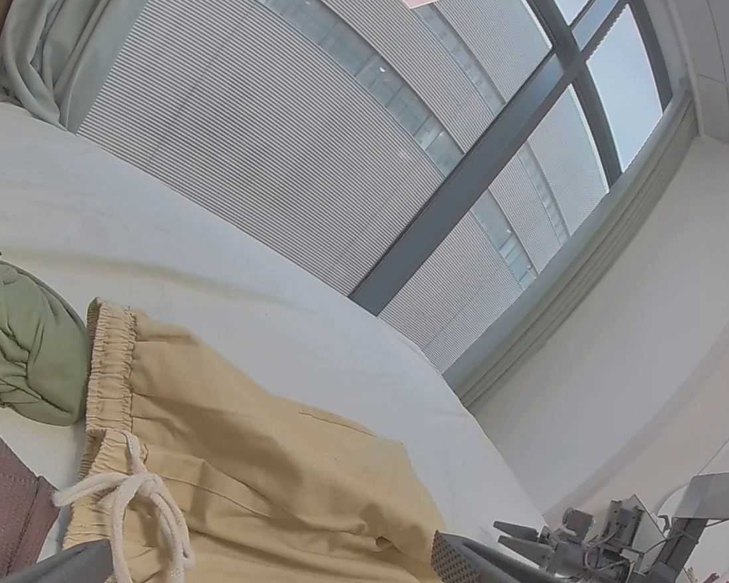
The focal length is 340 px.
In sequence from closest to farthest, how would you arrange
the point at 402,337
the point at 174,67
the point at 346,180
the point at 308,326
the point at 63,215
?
the point at 63,215
the point at 308,326
the point at 174,67
the point at 346,180
the point at 402,337

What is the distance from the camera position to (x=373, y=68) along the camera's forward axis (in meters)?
1.187

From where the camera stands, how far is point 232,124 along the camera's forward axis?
41.06 inches

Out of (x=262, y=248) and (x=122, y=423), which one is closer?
(x=122, y=423)

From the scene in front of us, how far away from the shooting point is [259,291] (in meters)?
0.629

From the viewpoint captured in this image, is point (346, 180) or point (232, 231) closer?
point (232, 231)

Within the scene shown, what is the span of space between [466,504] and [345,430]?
308 mm

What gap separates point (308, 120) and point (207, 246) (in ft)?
2.415

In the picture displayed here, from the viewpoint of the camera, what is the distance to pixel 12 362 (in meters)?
0.130

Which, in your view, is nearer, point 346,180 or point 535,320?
point 346,180

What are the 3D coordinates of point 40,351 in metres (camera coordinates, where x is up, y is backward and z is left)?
(-0.027, -0.144, 0.191)

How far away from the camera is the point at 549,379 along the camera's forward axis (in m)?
1.952

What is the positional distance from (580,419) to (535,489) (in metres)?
0.455

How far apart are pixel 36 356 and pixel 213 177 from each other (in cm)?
107.5

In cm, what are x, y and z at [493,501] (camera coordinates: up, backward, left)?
(-43.6, -67.0, -31.0)

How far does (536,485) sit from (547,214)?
4.689 feet

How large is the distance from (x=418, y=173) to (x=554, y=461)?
1627mm

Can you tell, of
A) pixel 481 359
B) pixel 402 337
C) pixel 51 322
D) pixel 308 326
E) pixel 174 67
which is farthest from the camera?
pixel 481 359

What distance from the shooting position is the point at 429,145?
4.738 ft

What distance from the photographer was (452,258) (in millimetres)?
1638

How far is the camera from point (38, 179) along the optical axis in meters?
0.363

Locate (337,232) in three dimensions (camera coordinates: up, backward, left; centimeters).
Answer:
(24.1, -142.3, 10.4)

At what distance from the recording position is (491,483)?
77.4 cm
